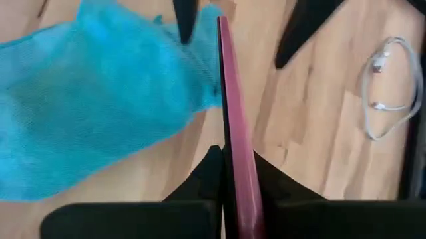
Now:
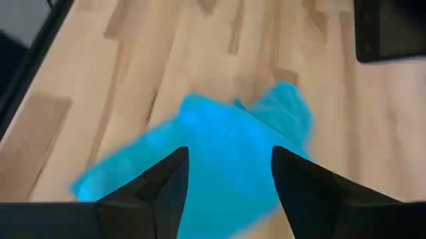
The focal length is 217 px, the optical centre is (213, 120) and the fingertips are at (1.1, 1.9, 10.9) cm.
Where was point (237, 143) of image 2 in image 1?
[146, 62]
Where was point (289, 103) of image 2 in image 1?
[213, 34]
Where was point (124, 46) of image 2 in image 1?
out of view
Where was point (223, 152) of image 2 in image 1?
[130, 70]
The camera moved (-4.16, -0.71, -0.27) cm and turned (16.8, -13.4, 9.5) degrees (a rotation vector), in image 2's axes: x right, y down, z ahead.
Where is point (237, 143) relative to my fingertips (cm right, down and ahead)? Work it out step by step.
In image 1: (146, 62)
Lens distortion: small
Without the rotation = (146, 62) rotated by (-16.8, 13.4, -9.5) degrees = (197, 135)
Disparity in x = 197 − 237 = -40 px
Pixels from centre = 197 − 213 = -16 px
Depth = (focal length × move right − pixels from centre × move ahead) ÷ disparity = (217 × (-4.16) − (-16) × (-0.27)) ÷ (-40) = (-902.72 − 4.32) ÷ (-40) = -907.04 ÷ (-40) = 22.7 cm
Right of the camera = (x − centre x) × depth ÷ focal length = (237 − 213) × 22.7 ÷ 217 = 2.5 cm
Down from the camera = (y − centre y) × depth ÷ focal length = (143 − 120) × 22.7 ÷ 217 = 2.4 cm
Offset = (right, down, depth) − fingertips = (2.5, 2.4, 22.7) − (1.1, 1.9, 10.9) = (1.4, 0.5, 11.8) cm
Between the fingers? no
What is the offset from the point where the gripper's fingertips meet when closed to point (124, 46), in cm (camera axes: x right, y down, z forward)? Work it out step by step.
In image 1: out of view, so can't triangulate
Estimated depth ≈ 27.8 cm
Right of the camera ≈ -11.5 cm
Down from the camera ≈ -9.6 cm
Offset = (right, down, depth) − fingertips = (-11.5, -9.6, 27.8) − (1.1, 1.9, 10.9) = (-12.6, -11.5, 16.9) cm
Between the fingers? no
